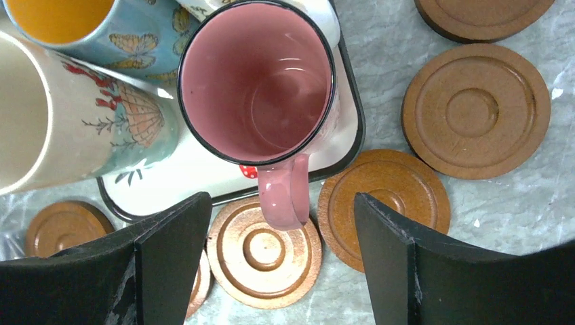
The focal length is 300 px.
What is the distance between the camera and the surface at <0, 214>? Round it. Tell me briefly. 34 cm.
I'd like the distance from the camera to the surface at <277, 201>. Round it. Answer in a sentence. I'd say 16 cm.
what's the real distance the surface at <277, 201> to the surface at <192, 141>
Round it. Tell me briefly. Roughly 16 cm.
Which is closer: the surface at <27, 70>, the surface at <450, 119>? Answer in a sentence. It looks like the surface at <27, 70> is nearer.
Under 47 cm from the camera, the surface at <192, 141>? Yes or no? Yes
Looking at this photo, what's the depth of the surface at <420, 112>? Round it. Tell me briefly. Close to 24 cm.
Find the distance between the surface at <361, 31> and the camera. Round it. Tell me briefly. Estimated at 26 cm.
